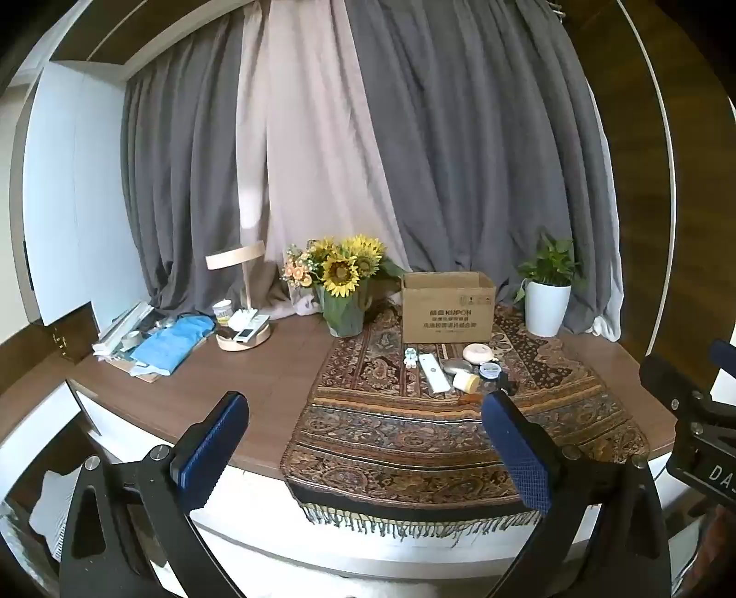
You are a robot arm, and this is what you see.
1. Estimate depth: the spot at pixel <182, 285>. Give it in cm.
approx. 97.0 centimetres
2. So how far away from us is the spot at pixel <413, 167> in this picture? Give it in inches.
approx. 27.6 inches
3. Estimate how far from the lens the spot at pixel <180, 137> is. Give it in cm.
approx. 69.8 centimetres
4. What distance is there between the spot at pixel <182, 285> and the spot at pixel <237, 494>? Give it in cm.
approx. 86.4 centimetres
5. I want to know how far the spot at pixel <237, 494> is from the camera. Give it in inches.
approx. 16.9 inches
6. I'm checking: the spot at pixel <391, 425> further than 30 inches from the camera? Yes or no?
no
